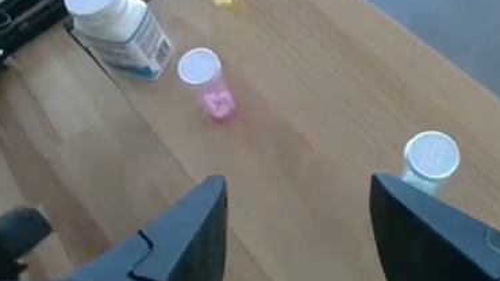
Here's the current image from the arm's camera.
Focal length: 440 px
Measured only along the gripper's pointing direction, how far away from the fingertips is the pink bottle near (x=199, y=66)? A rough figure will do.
Around 17 cm
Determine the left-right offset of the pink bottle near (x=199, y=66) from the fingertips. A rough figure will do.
Left by 5 cm
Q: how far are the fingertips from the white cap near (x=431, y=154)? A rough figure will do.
Around 14 cm
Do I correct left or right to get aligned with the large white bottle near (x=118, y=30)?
Left
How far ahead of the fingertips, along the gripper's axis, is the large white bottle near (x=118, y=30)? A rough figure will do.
Around 20 cm
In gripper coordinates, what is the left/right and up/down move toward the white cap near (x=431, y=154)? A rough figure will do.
Right by 8 cm; down by 4 cm
